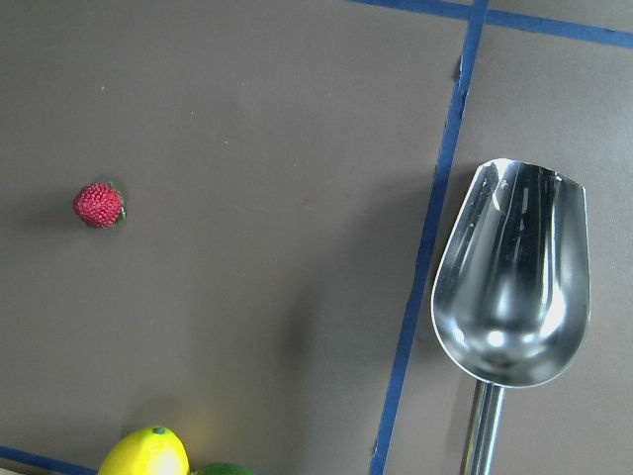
**Question:** what is distance of the steel scoop seen at 509,287 to the camera
Reply in plain English.
**Answer:** The depth is 30.2 cm.

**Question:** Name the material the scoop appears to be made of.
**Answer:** shiny metal

**Question:** What's the distance to the point at 371,200 from the camera position? Reply in plain English.
**Answer:** It's about 32.8 cm away.

**Question:** What's the depth of the point at 486,420 in this frame? Reply in plain English.
**Answer:** It's roughly 30.3 cm from the lens.

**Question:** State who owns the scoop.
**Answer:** I can't tell who owns the scoop from this photo.

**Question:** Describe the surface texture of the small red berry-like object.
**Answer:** Its surface is bumpy, covered in small rounded nubs.

**Question:** How far away does the point at 381,351 sit from the point where this was shot? Reply in plain English.
**Answer:** Depth: 33.6 cm.

